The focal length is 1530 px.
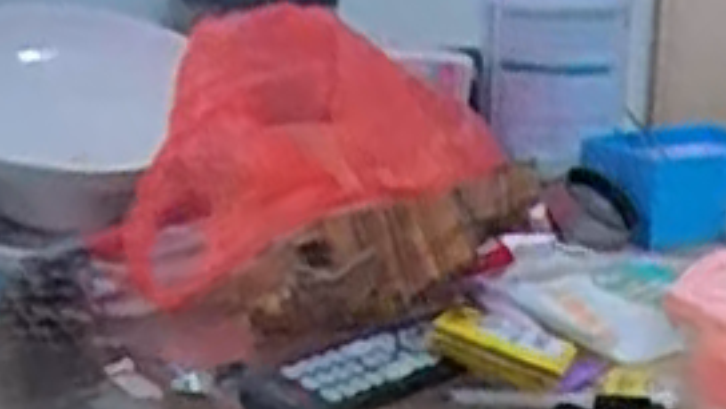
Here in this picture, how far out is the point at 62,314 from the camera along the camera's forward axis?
900mm

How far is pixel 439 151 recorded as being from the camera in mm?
1141

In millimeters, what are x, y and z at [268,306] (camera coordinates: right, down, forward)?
(-52, 56, 850)

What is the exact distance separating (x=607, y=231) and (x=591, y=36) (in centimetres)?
20.0

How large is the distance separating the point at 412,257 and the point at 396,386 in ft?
0.25

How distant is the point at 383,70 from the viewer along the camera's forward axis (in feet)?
3.43

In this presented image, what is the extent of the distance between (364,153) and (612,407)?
0.28 metres

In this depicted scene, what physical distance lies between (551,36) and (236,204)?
373 millimetres

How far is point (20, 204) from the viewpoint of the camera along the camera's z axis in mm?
1194

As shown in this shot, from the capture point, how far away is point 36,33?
1.18 meters

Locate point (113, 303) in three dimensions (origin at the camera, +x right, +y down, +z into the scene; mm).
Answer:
(-154, 62, 958)

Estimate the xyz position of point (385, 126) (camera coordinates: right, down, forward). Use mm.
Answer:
(16, -52, 1036)

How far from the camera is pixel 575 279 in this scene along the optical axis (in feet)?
3.16

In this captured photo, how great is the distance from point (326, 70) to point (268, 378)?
32.7cm

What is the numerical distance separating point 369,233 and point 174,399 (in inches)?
5.65

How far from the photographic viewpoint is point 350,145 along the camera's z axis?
1.02m

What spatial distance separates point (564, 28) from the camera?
1245mm

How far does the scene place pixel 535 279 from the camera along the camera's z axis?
39.11 inches
